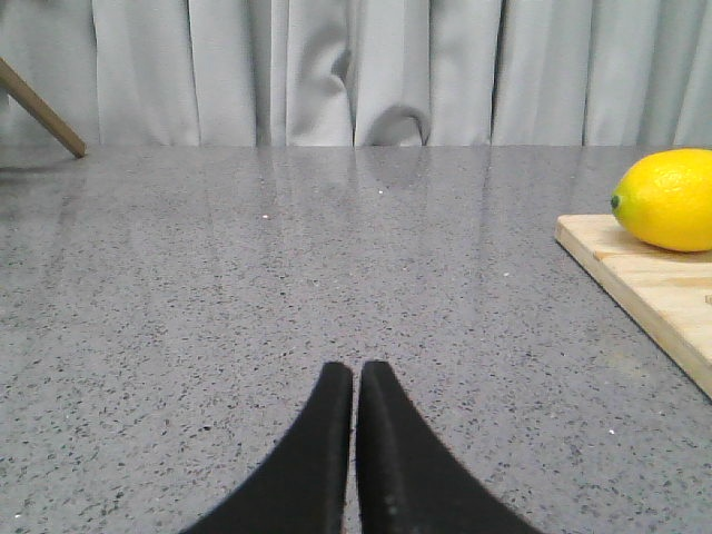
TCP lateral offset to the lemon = Right by 7.2 in
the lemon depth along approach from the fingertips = 8.5 in
